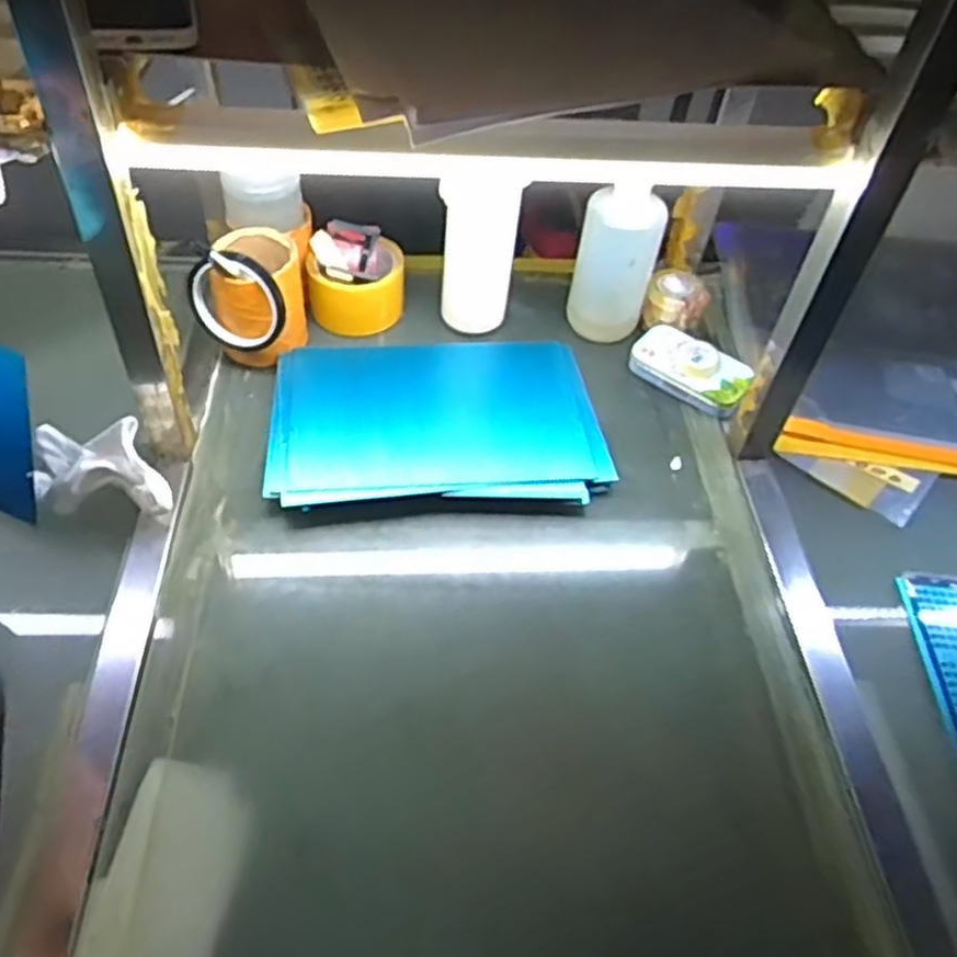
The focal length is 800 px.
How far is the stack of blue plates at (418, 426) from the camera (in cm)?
72.3
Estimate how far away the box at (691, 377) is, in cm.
78.7
